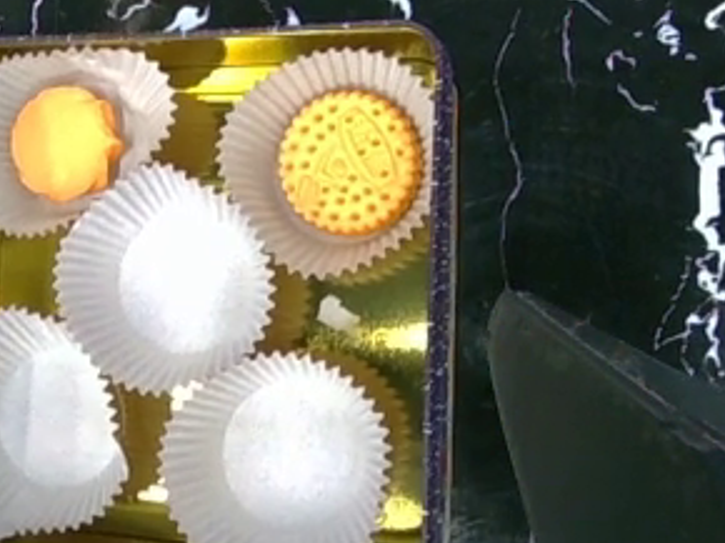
The orange cookie remains still. In the picture, must the gold tin seen at (438,306) travel down or up to get to it?
Answer: Up
Which way, left or right, should the pale round biscuit be dragged across the image to reach the orange cookie?
Answer: Left
Which side of the image would the gold tin seen at (438,306) move toward on its way to the orange cookie, the left or the right?
Answer: Left
If the pale round biscuit were slid to the gold tin seen at (438,306), which way would it move in the image, down or up?
Answer: Down
Is the orange cookie narrow enough to fit between fingers that open to 2.4 inches? Write 1 for yes and 0 for no.
Answer: 1
